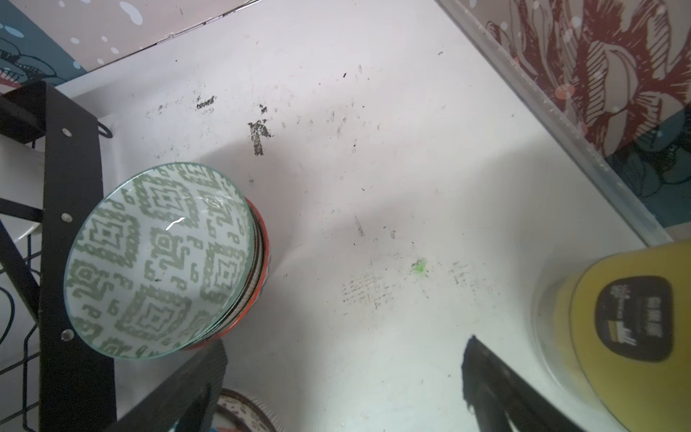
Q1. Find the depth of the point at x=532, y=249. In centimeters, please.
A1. Approximately 21.8 centimeters.

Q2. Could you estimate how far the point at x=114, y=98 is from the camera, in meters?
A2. Close to 0.332 meters.

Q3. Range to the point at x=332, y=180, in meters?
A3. That's 0.259 meters.

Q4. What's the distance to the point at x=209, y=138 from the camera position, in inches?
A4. I'd say 11.6 inches.

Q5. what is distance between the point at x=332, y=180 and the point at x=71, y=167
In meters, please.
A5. Estimated: 0.248 meters.

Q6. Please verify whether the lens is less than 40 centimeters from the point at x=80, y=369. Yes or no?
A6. Yes

